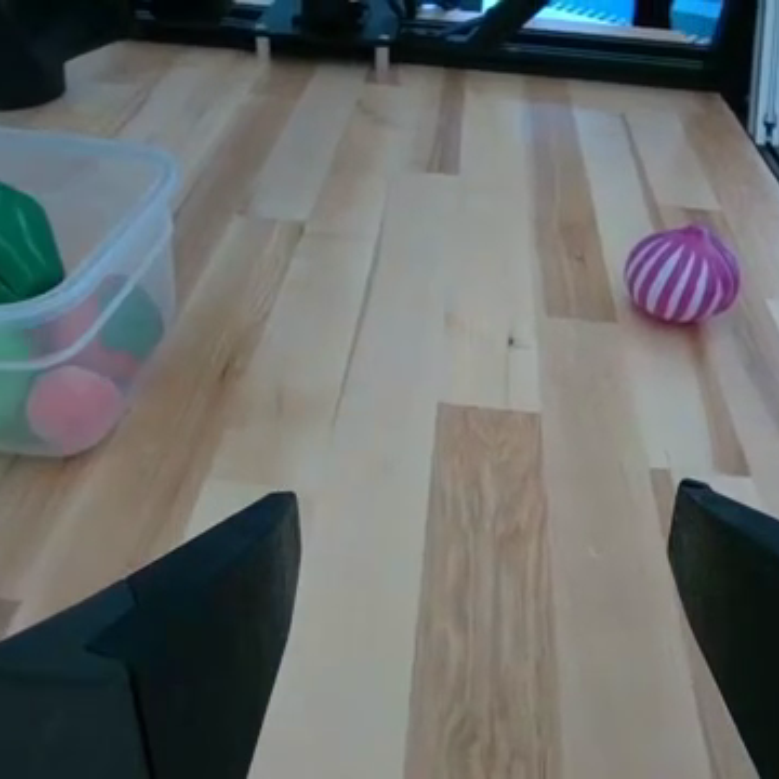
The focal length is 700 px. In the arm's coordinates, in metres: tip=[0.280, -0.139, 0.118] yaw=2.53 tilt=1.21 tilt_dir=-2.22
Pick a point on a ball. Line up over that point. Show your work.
Ball: pixel (680, 262)
Going straight down, the gripper lands: below the image
Gap right in the image ≈ 0.128 m
Gap up in the image ≈ 0.237 m
Image right, in the arm's axes = (cos(yaw), sin(yaw)) = (cos(2.53), sin(2.53)) = (-0.819, 0.574)
Image up, in the arm's axes = (-sin(yaw), cos(yaw)) = (-0.574, -0.819)
Move = gap right * image right + gap up * image up = 0.128 * (-0.819, 0.574) + 0.237 * (-0.574, -0.819) = (-0.241, -0.121) m
Target = tip + move = (0.280, -0.139) + (-0.241, -0.121) = (0.039, -0.260) m
Distance to move = sqrt((-0.241)^2 + (-0.121)^2) = 0.270 m
Lined up before moving (within 0.02 m)? 0.270 >= 0.02, so no
